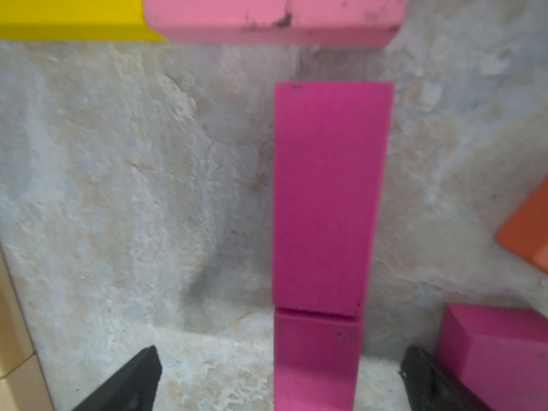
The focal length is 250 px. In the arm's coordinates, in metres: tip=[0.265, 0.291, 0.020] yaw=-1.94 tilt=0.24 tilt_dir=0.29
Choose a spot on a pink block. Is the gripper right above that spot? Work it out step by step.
Pink block: at (273, 16)
Going straight down, the gripper lands at: (288, 362)
Offset right in the image ≈ -0.003 m
Offset up in the image ≈ 0.101 m
Image right, in the arm's axes = (cos(yaw), sin(yaw)) = (cos(-1.94), sin(-1.94)) = (-0.361, -0.933)
Image up, in the arm's axes = (-sin(yaw), cos(yaw)) = (0.933, -0.361)
Move = offset right × image right + offset up × image up = -0.003 × (-0.361, -0.933) + 0.101 × (0.933, -0.361) = (0.095, -0.034) m
Goal = tip + move = (0.265, 0.291) + (0.095, -0.034) = (0.360, 0.257) m
Length of the move = √(0.095² + (-0.034)²) = 0.101 m
Lined up (within 0.02 m)? 0.101 ≥ 0.02, so no
